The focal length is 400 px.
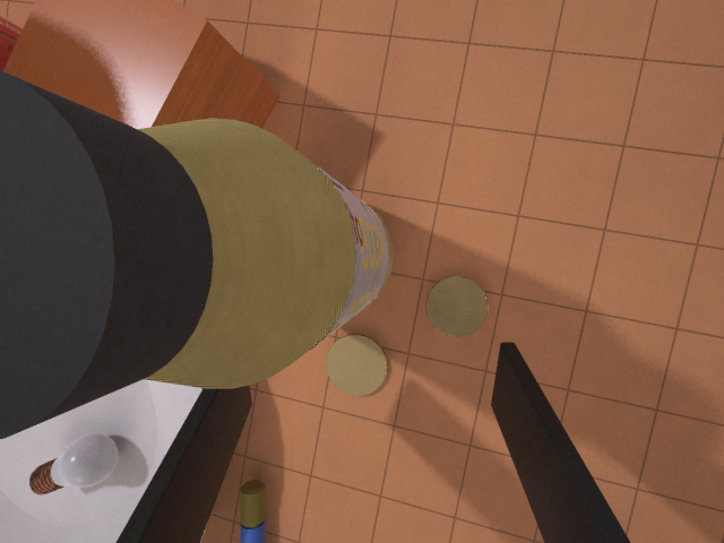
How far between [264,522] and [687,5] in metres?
0.234

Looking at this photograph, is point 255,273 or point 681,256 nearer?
point 255,273

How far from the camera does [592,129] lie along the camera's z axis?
5.24 inches

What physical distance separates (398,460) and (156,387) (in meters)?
0.100

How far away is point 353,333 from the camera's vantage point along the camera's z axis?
15.0cm

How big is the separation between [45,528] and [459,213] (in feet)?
0.725

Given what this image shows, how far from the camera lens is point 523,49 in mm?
136

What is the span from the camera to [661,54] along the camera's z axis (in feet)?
0.422

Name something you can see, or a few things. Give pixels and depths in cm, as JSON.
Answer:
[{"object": "cube", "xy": [139, 62], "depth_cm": 10.6}, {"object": "bulb", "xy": [77, 465], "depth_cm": 14.8}, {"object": "coin", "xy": [356, 364], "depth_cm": 14.9}, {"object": "bottle", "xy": [147, 255], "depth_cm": 3.2}]

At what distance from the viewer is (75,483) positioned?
0.149 m

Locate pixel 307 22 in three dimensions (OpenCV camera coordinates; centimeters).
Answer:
(-2.1, -9.4, 14.9)

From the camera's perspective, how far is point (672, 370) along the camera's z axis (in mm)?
132

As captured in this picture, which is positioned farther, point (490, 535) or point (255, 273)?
point (490, 535)

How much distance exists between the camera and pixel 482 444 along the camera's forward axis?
5.65 inches

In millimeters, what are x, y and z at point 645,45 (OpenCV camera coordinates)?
(92, -74, 129)

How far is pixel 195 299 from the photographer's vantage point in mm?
39

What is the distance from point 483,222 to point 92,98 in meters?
0.125

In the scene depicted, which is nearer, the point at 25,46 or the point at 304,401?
the point at 25,46
